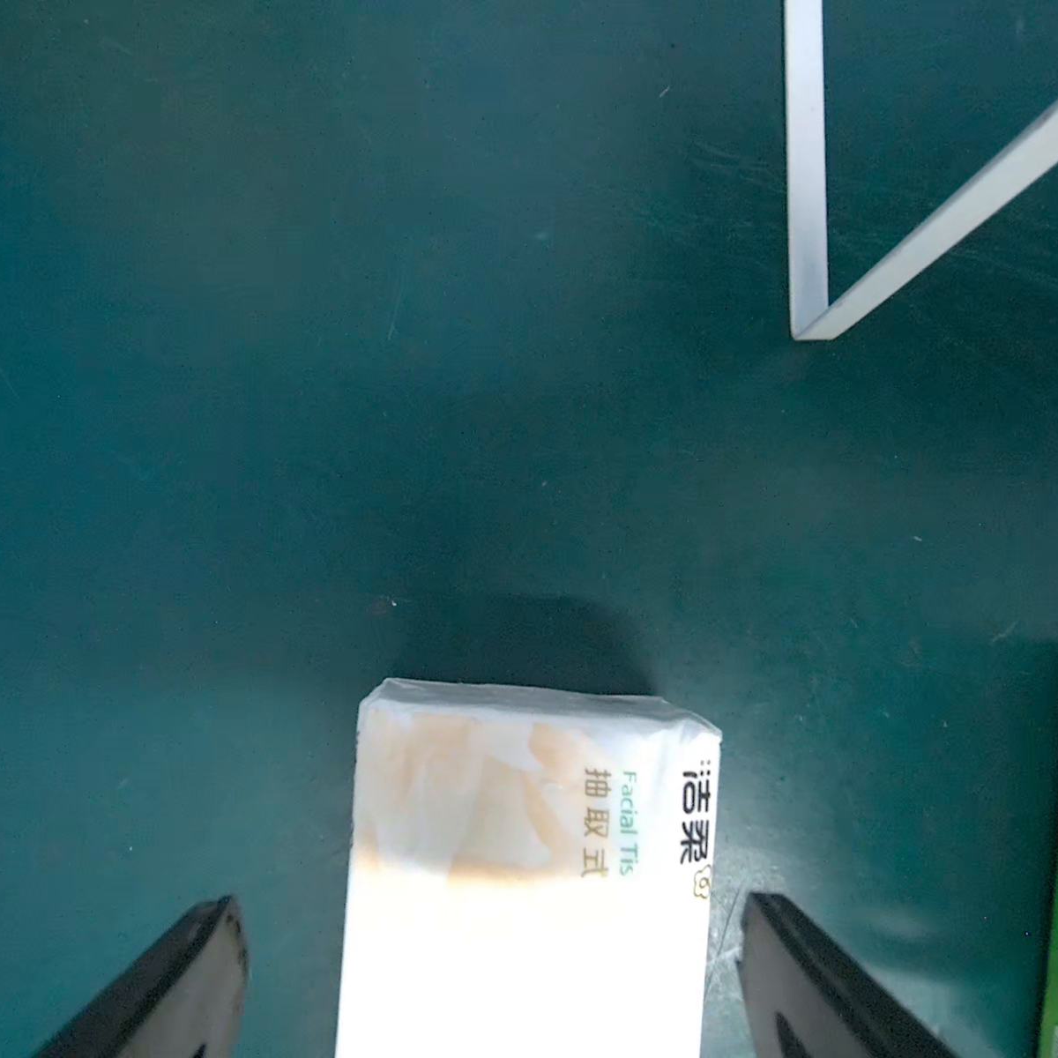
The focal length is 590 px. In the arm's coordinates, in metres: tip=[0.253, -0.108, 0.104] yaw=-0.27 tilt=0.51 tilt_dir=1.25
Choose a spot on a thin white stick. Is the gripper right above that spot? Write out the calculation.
Thin white stick: at (1002, 182)
Spot straight below the gripper: (487, 802)
Offset right in the picture ≈ 0.098 m
Offset up in the picture ≈ 0.116 m
Picture right, in the arm's axes = (cos(yaw), sin(yaw)) = (cos(-0.27), sin(-0.27)) = (0.964, -0.267)
Picture up, in the arm's axes = (-sin(yaw), cos(yaw)) = (0.267, 0.964)
Move = offset right × picture right + offset up × picture up = 0.098 × (0.964, -0.267) + 0.116 × (0.267, 0.964) = (0.125, 0.086) m
New position = tip + move = (0.253, -0.108) + (0.125, 0.086) = (0.378, -0.022) m
Length of the move = √(0.125² + 0.086²) = 0.152 m
Lined up (within 0.02 m)? 0.152 ≥ 0.02, so no
